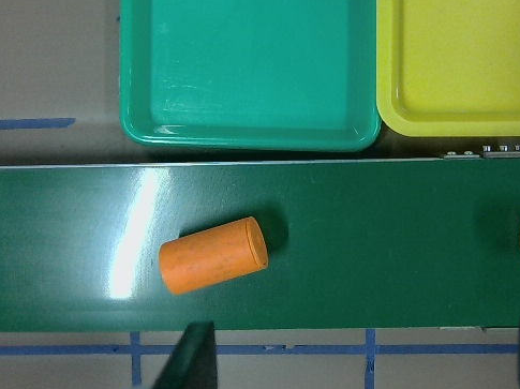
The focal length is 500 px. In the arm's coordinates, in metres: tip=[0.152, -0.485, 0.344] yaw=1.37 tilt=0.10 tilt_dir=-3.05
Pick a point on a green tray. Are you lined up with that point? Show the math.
Green tray: at (247, 46)
Where the gripper would land: (351, 218)
Offset right in the image ≈ -0.102 m
Offset up in the image ≈ 0.167 m
Image right, in the arm's axes = (cos(yaw), sin(yaw)) = (cos(1.37), sin(1.37)) = (0.199, 0.980)
Image up, in the arm's axes = (-sin(yaw), cos(yaw)) = (-0.980, 0.199)
Move = offset right * image right + offset up * image up = -0.102 * (0.199, 0.980) + 0.167 * (-0.980, 0.199) = (-0.184, -0.067) m
Target = tip + move = (0.152, -0.485) + (-0.184, -0.067) = (-0.032, -0.552) m
Length of the move = sqrt((-0.184)^2 + (-0.067)^2) = 0.196 m
Lined up (within 0.02 m)? 0.196 >= 0.02, so no
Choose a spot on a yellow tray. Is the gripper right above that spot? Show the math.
Yellow tray: at (519, 1)
Where the gripper would land: (351, 218)
Offset right in the image ≈ 0.171 m
Offset up in the image ≈ 0.207 m
Image right, in the arm's axes = (cos(yaw), sin(yaw)) = (cos(1.37), sin(1.37)) = (0.199, 0.980)
Image up, in the arm's axes = (-sin(yaw), cos(yaw)) = (-0.980, 0.199)
Move = offset right * image right + offset up * image up = 0.171 * (0.199, 0.980) + 0.207 * (-0.980, 0.199) = (-0.169, 0.209) m
Target = tip + move = (0.152, -0.485) + (-0.169, 0.209) = (-0.017, -0.276) m
Length of the move = sqrt((-0.169)^2 + 0.209^2) = 0.269 m
Lined up (within 0.02 m)? 0.269 >= 0.02, so no
